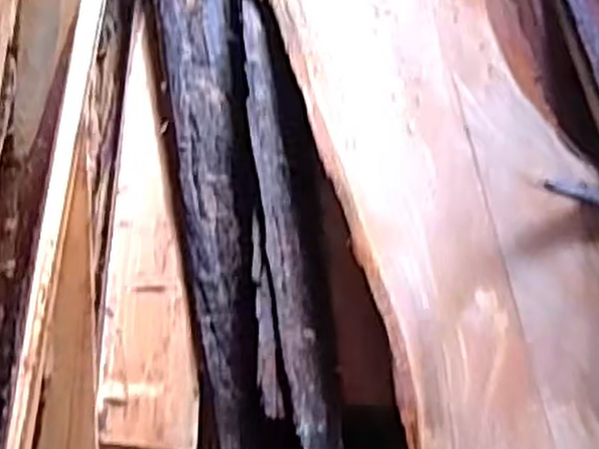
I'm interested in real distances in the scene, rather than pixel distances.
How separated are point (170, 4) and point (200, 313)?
0.647 feet

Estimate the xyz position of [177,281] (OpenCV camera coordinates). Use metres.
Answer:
(-0.074, 0.034, 0.462)

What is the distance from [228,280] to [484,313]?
0.15m

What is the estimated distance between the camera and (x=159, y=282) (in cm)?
45.4

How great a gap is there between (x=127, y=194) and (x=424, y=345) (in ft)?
0.63

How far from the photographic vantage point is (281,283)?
46.8 cm

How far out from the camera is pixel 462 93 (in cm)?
49.9

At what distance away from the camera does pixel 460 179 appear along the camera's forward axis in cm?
48.6

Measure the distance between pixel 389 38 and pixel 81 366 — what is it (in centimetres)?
28.2

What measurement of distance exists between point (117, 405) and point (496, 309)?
22.3 cm

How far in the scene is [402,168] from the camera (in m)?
0.49

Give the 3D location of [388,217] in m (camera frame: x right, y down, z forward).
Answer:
(0.052, -0.004, 0.476)

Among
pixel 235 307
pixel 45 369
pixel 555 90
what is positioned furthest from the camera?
pixel 555 90

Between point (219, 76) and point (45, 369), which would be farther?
point (219, 76)

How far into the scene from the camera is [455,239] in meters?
0.47

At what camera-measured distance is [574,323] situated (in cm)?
46.6

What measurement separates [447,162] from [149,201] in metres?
0.18

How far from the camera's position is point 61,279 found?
16.89 inches

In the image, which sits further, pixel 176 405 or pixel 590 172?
pixel 590 172

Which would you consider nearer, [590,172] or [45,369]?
[45,369]

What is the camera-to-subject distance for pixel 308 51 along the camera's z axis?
502 mm

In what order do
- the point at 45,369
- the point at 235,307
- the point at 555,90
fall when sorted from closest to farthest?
the point at 45,369, the point at 235,307, the point at 555,90

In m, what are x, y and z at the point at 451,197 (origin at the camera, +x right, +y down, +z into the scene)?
(0.091, -0.017, 0.483)
